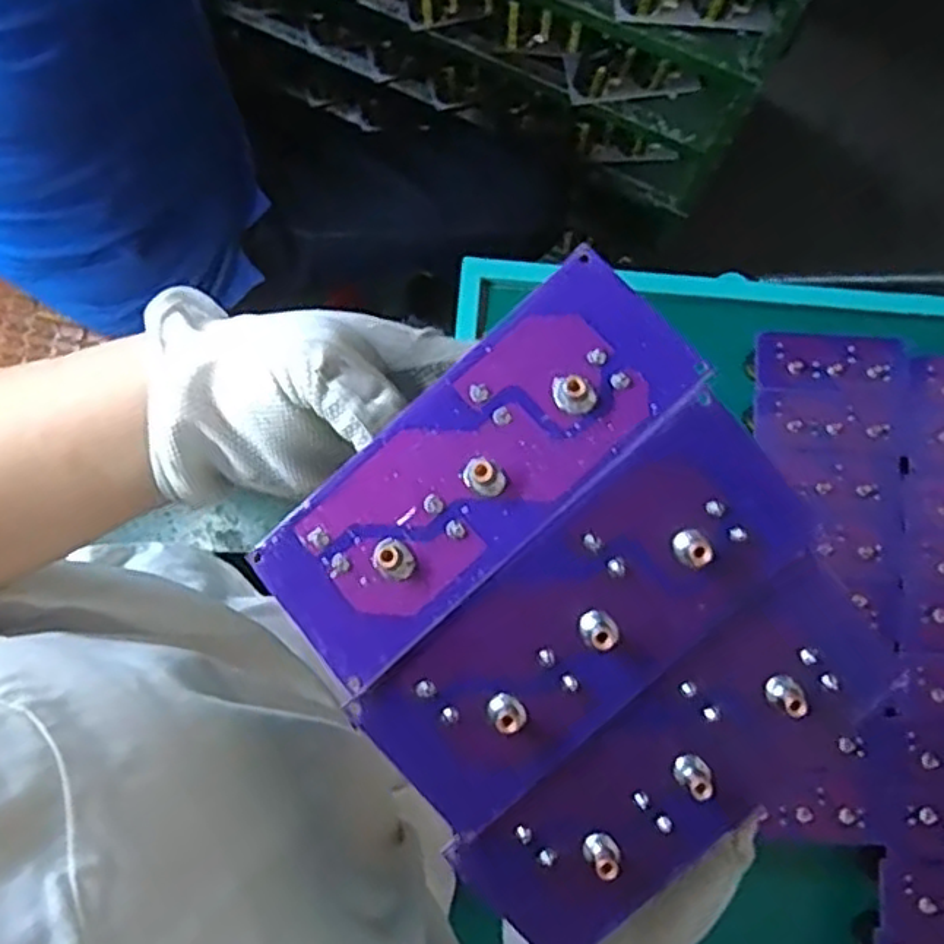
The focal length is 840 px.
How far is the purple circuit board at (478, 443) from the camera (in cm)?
24.2
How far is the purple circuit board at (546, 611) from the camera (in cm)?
23.8
